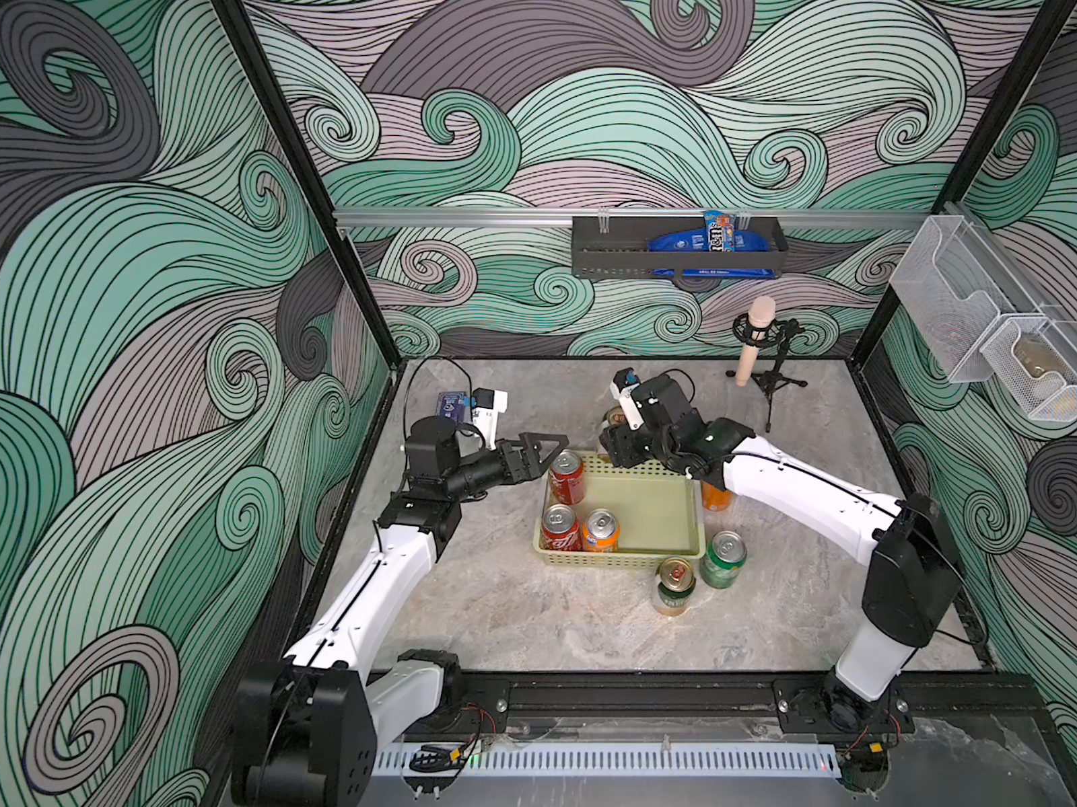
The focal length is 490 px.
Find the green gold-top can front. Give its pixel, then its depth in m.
(676, 577), 0.771 m
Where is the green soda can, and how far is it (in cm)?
(723, 565), 79.7 cm
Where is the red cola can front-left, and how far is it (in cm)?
(561, 522), 83.0 cm
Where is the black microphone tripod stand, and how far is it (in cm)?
(772, 341), 94.9 cm
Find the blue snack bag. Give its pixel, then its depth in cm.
(748, 241), 93.9 cm
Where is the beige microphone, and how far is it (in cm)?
(763, 309), 91.7 cm
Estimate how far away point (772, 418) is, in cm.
110.3
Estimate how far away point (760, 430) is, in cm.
109.8
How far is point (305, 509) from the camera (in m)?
0.921
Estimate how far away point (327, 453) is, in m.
0.991
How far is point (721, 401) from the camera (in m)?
1.161
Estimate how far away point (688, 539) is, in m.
0.924
